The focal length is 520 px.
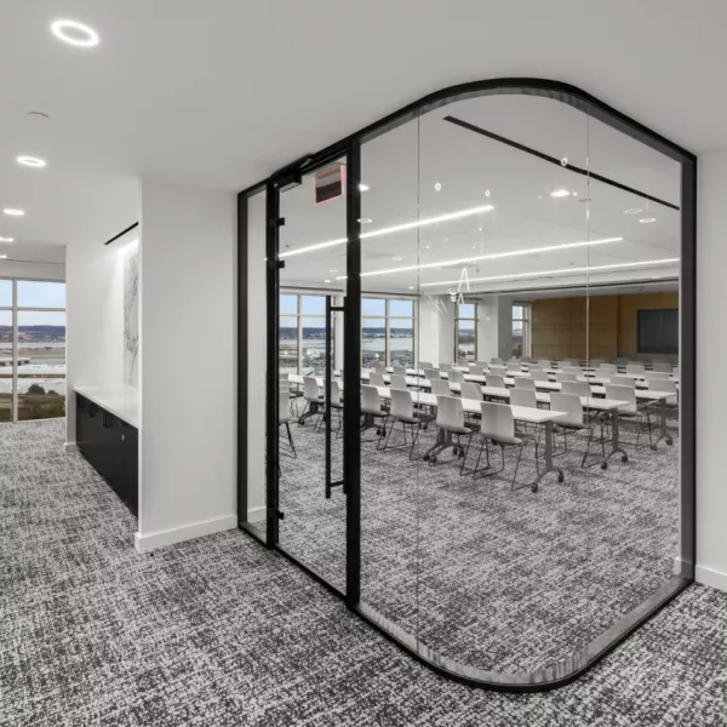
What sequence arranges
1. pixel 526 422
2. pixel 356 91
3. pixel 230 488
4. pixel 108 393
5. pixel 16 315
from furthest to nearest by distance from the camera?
pixel 16 315 > pixel 108 393 > pixel 230 488 > pixel 526 422 > pixel 356 91

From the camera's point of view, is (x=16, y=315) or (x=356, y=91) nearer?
(x=356, y=91)

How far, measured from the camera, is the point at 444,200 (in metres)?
2.77

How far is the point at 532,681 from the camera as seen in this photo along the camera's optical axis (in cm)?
224

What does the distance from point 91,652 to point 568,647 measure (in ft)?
7.47

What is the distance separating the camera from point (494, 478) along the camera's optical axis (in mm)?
2875

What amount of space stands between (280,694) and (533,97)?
2.82m

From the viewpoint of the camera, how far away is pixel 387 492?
326 centimetres

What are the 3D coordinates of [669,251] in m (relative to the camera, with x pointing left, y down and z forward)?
(-1.88, -0.69, 3.22)

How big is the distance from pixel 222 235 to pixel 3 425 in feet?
23.2

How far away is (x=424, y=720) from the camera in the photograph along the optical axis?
6.67 feet

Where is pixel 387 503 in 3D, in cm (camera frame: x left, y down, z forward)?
(-15, 88, 329)

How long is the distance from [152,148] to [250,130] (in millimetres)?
690

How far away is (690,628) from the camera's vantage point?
8.82 feet

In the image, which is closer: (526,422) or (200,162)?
(526,422)

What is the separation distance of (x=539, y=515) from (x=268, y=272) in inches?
91.0

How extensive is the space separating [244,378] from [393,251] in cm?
177

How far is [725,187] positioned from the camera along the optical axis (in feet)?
9.85

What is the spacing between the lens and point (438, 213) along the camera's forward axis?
2.73m

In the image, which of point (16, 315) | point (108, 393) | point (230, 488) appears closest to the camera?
point (230, 488)

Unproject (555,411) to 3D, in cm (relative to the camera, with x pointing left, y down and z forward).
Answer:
(-100, 25, 272)

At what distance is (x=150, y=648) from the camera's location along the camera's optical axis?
8.27 feet

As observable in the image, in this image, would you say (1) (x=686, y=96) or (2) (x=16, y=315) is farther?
(2) (x=16, y=315)
